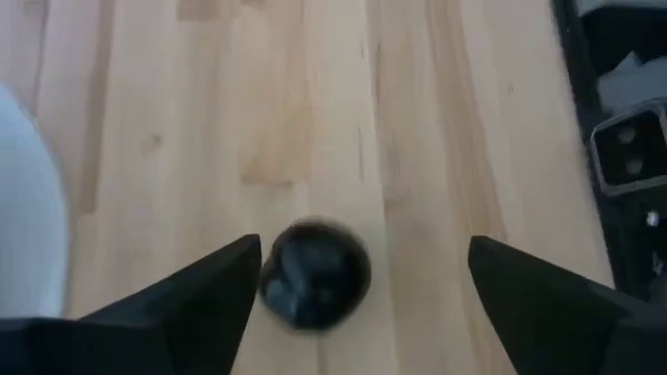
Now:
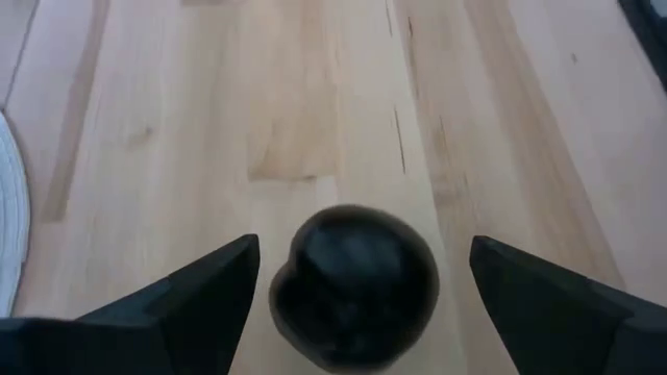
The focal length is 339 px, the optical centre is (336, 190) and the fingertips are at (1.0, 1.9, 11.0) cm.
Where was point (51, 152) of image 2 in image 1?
[78, 154]
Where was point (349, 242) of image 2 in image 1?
[309, 251]
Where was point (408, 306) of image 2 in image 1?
[344, 295]
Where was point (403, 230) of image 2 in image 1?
[348, 242]
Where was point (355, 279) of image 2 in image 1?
[311, 278]
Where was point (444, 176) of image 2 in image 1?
[393, 186]
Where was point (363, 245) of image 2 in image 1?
[318, 254]
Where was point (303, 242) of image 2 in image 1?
[279, 249]
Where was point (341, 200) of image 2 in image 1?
[311, 205]
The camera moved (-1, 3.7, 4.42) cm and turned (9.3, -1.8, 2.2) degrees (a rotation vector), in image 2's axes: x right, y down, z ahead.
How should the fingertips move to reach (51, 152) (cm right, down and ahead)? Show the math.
Same point in image 1: (78, 154)
Lens distortion: small
Without the rotation = (78, 154) rotated by (-9.3, 1.8, -2.2) degrees = (95, 219)
Shift in y = 219 - 152 = 67 px
Pixels from centre = 219 - 190 = 29 px
Depth = (focal length · move down - pixels from centre · move ahead) / shift = (339 · 3.7 - 29 · 4.42) / 67 = (1254.3 - 128.18) / 67 = 1126.12 / 67 = 16.8 cm
Right of the camera ≈ -14.3 cm
Down from the camera ≈ -1.9 cm
Offset = (right, down, depth) - fingertips = (-14.3, -1.9, 16.8) - (1.0, 1.9, 11.0) = (-15.3, -3.8, 5.8) cm
Is that point where the fingertips would close? no
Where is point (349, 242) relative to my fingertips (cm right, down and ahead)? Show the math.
Same point in image 1: (309, 251)
Lens distortion: small
Without the rotation = (309, 251) rotated by (-9.3, 1.8, -2.2) degrees = (322, 311)
Shift in y = 311 - 242 = 69 px
Pixels from centre = 311 - 190 = 121 px
Depth = (focal length · move down - pixels from centre · move ahead) / shift = (339 · 3.7 - 121 · 4.42) / 69 = (1254.3 - 534.82) / 69 = 719.48 / 69 = 10.4 cm
Right of the camera = (x - centre x) · depth / focal length = (349 - 336) · 10.4 / 339 = 0.4 cm
Down from the camera = (y - centre y) · depth / focal length = (242 - 190) · 10.4 / 339 = 1.6 cm
Offset = (right, down, depth) - fingertips = (0.4, 1.6, 10.4) - (1.0, 1.9, 11.0) = (-0.6, -0.3, -0.6) cm
Is that point where the fingertips would close? yes
